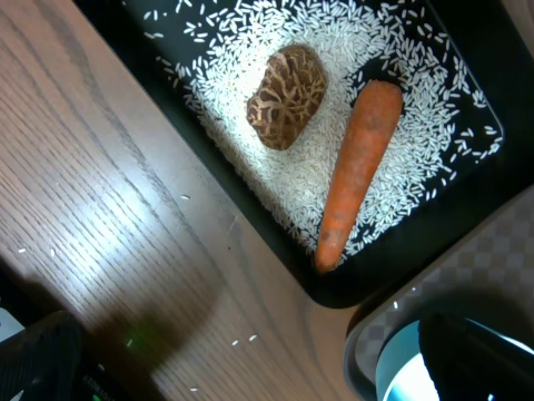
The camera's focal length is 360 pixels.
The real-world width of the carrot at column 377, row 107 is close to 2.5 cm.
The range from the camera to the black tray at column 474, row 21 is 21.8 cm.
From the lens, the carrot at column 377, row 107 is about 22.1 cm away.
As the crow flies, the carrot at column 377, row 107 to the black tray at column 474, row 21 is 7.9 cm.
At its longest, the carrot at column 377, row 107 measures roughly 13.5 cm.
